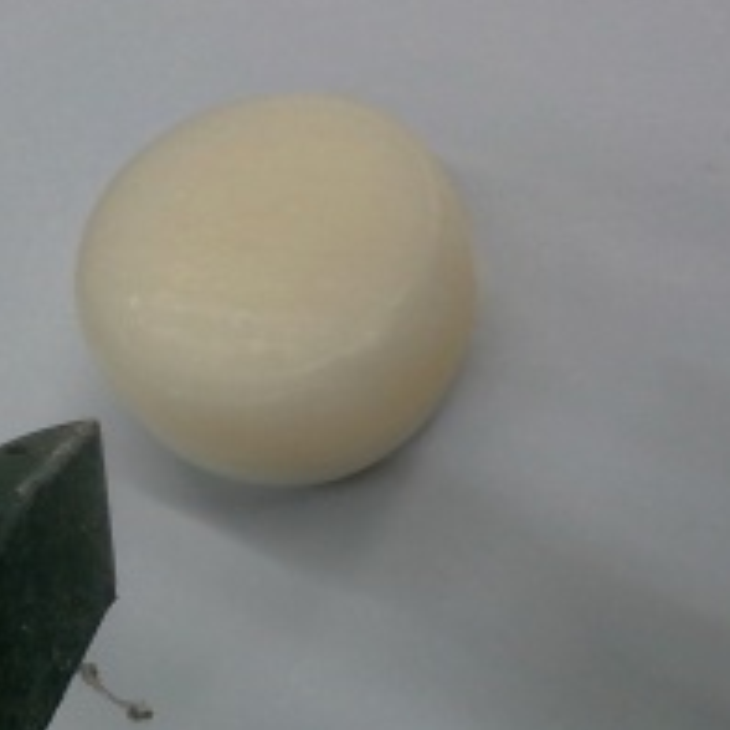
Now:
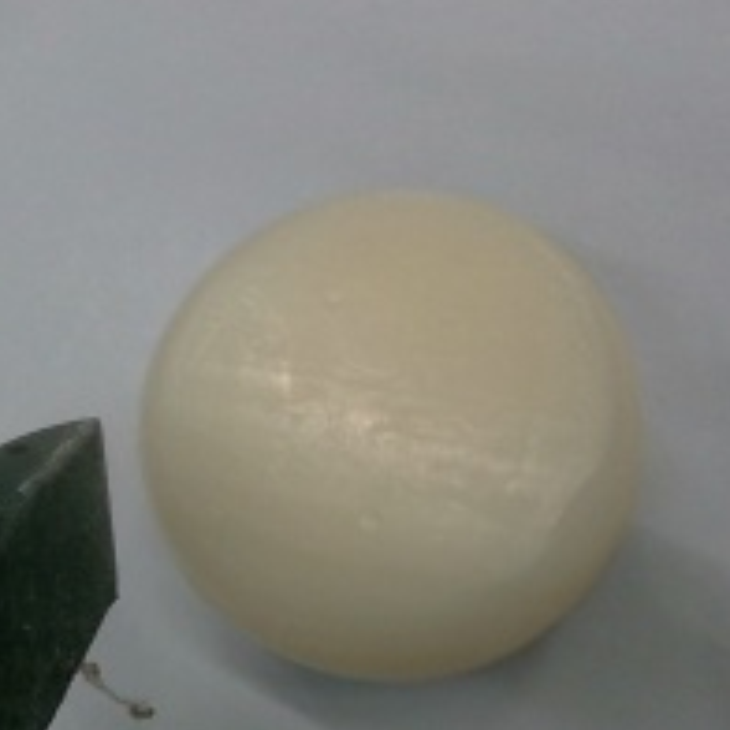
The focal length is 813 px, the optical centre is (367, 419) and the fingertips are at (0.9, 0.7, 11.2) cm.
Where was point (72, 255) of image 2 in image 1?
[38, 187]
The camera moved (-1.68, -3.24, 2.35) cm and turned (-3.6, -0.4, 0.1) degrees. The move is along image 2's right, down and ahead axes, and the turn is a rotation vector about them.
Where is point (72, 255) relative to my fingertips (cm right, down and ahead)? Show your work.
In image 1: (38, 187)
Lens distortion: small
With the camera's turn undone = (38, 187) rotated by (3.6, 0.4, -0.1) degrees = (38, 132)
Disparity in y = 132 - 255 = -123 px
Pixels from centre = 132 - 419 = -287 px
Depth = (focal length * move down - pixels from centre * move ahead) / disparity = (813 * (-3.24) - (-287) * 2.35) / (-123) = (-2634.12 - (-674.45)) / (-123) = -1959.67 / (-123) = 15.9 cm
Right of the camera = (x - centre x) * depth / focal length = (72 - 367) * 15.9 / 813 = -5.8 cm
Down from the camera = (y - centre y) * depth / focal length = (255 - 419) * 15.9 / 813 = -3.2 cm
Offset = (right, down, depth) - fingertips = (-5.8, -3.2, 15.9) - (0.9, 0.7, 11.2) = (-6.7, -3.9, 4.7) cm
Would the fingertips close on that exact spot? no
